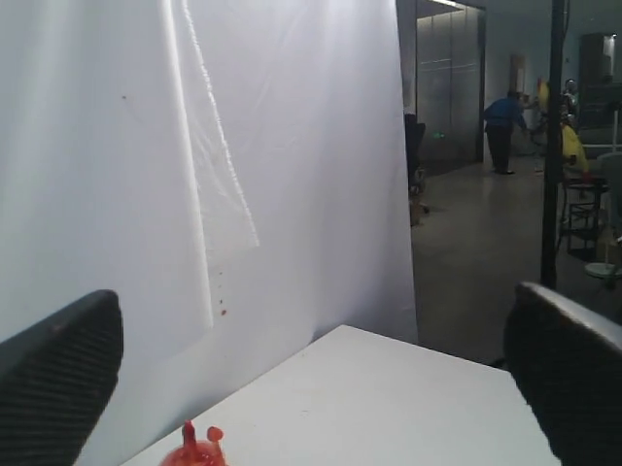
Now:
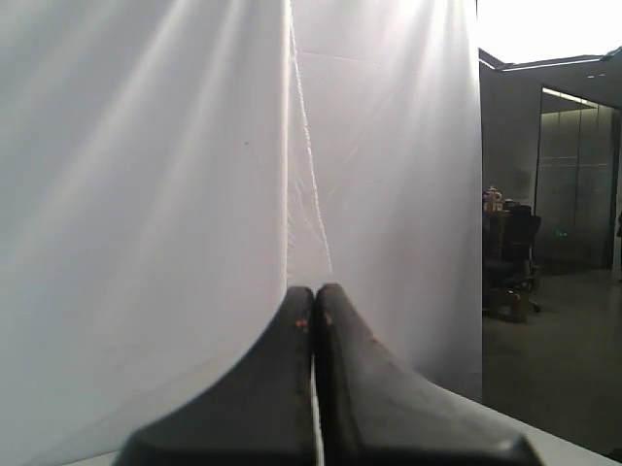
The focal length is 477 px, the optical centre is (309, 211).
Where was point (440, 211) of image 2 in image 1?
[364, 148]
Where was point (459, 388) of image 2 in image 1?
[394, 327]
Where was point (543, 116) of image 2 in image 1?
[418, 20]
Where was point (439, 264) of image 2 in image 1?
[367, 206]
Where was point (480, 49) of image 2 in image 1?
out of view
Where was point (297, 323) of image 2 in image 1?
on the gripper
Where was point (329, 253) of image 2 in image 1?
[252, 220]
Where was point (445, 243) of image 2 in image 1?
[371, 182]
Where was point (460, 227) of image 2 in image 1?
[384, 162]
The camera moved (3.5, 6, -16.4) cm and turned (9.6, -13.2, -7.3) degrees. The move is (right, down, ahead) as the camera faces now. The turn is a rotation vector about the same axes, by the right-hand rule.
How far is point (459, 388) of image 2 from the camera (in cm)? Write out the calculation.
Same point in image 1: (394, 327)
Lens distortion: small
Without the rotation = (394, 327) rotated by (-9.6, 13.2, 7.3) degrees = (500, 447)
Parallax in y = 447 − 388 = 59 px
Pixels from centre = 447 − 211 = 236 px
Depth = (focal length × move down − pixels from centre × move ahead) ÷ parallax = (477 × 6 − 236 × (-16.4)) ÷ 59 = (2862 − (-3870.4)) ÷ 59 = 6732.4 ÷ 59 = 114.1 cm
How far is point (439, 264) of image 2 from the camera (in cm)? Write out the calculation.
Same point in image 1: (367, 206)
Lens distortion: small
Without the rotation = (367, 206) rotated by (-9.6, 13.2, 7.3) degrees = (480, 304)
Parallax in x = 480 − 439 = 41 px
Pixels from centre = 480 − 309 = 171 px
Depth = (focal length × move right − pixels from centre × move ahead) ÷ parallax = (477 × 3.5 − 171 × (-16.4)) ÷ 41 = (1669.5 − (-2804.4)) ÷ 41 = 4473.9 ÷ 41 = 109.1 cm
